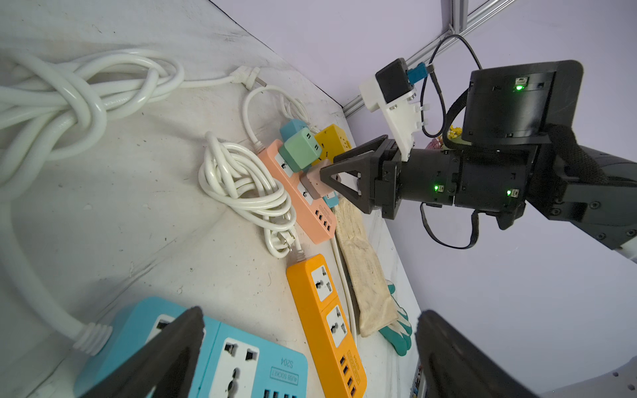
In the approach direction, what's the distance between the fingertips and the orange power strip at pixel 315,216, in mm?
218
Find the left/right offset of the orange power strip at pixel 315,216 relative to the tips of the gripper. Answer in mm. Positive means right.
3
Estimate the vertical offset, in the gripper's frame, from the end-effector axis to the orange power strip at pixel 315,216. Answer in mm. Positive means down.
85
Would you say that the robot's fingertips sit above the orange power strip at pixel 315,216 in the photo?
no
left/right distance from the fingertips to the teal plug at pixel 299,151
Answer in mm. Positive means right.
-18
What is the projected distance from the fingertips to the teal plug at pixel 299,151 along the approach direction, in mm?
233
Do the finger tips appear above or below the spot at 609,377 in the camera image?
above
